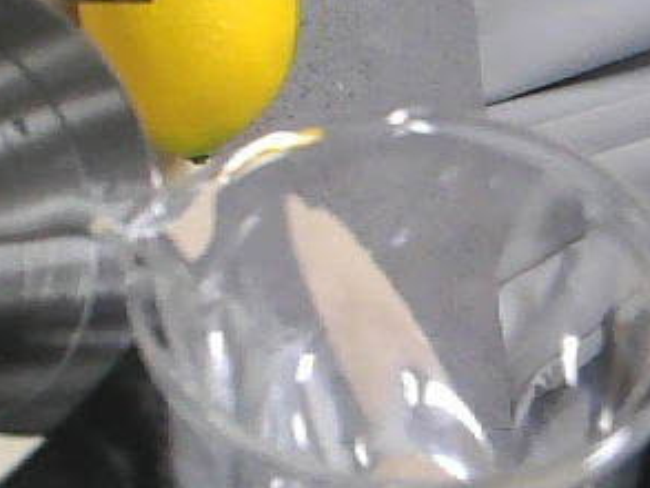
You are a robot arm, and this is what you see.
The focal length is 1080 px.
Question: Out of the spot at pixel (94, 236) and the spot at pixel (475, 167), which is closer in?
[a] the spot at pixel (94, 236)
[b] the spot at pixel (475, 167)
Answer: [b] the spot at pixel (475, 167)

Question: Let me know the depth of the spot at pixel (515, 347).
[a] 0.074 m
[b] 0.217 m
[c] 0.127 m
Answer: [c] 0.127 m

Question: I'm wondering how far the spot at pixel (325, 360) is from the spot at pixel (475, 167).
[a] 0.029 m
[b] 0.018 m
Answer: [a] 0.029 m

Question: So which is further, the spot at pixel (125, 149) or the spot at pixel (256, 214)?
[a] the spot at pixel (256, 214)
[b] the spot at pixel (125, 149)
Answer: [b] the spot at pixel (125, 149)

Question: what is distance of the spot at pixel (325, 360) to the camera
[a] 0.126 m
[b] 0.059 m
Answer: [a] 0.126 m

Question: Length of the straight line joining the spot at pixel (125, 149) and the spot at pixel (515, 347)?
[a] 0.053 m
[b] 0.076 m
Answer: [a] 0.053 m

